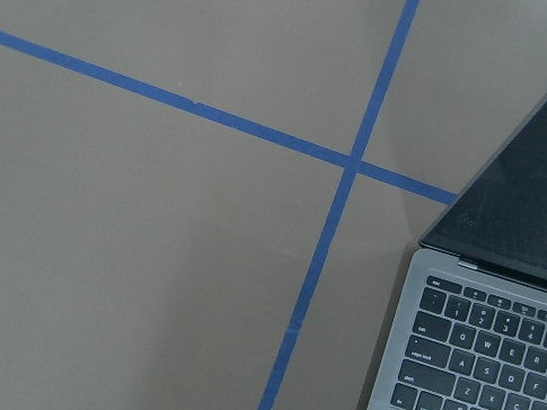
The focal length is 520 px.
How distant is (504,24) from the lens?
0.400m

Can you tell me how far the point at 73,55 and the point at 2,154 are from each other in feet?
0.317

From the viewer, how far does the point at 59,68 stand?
416 millimetres

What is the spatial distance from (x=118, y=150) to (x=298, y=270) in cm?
16.9

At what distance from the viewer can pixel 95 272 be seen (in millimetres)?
414

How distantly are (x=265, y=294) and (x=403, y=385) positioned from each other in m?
0.123

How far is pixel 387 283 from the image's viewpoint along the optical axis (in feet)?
1.322

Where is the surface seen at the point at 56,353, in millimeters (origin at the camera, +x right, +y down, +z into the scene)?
(-168, 115, 415)

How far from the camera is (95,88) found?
1.361 feet

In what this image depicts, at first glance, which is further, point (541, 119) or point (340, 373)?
point (340, 373)

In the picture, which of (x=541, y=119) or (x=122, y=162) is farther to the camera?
(x=122, y=162)

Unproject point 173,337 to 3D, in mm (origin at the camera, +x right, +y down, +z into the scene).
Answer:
(-78, 102, 410)

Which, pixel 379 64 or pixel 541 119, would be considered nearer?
pixel 541 119

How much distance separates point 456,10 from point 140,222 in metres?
0.297

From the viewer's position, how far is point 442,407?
392mm

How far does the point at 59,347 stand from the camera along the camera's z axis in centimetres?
41.4

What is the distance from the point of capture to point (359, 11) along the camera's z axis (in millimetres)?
405

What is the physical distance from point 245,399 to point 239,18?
297 mm

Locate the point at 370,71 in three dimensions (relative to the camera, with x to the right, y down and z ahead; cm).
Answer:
(7.6, -10.5, 40.5)

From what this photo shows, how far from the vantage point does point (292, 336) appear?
0.406 metres

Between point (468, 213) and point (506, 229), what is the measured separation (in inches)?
1.18
